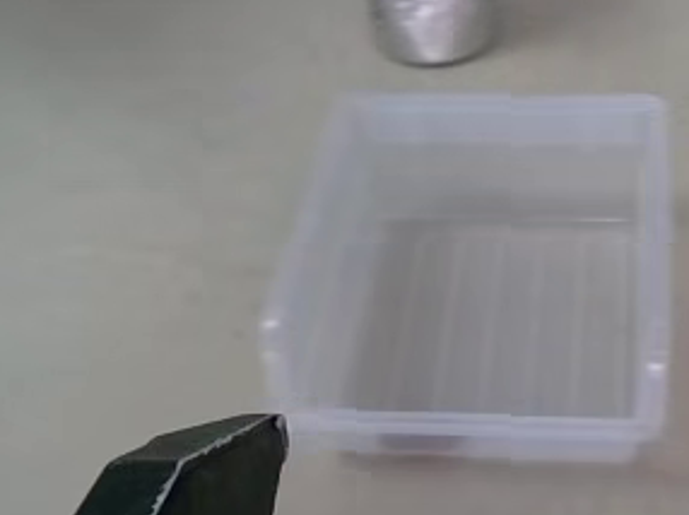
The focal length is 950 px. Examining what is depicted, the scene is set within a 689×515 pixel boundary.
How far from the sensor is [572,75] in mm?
354

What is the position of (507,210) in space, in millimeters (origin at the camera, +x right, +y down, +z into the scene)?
(52, -15, 306)

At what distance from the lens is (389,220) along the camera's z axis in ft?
1.031

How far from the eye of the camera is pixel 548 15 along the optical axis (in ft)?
1.246

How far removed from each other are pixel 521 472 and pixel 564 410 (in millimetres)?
21

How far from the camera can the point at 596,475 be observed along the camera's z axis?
0.241m

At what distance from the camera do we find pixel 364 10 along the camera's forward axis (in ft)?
1.321

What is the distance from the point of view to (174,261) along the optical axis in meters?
0.325

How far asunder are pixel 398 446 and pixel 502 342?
0.148ft

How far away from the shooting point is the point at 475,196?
0.303 meters

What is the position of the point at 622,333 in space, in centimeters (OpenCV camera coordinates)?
(8.0, 2.1, 26.6)

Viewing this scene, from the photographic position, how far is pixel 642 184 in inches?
11.15

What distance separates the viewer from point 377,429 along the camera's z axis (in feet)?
0.805

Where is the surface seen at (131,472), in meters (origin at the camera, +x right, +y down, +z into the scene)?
(-0.017, 0.017, 0.078)
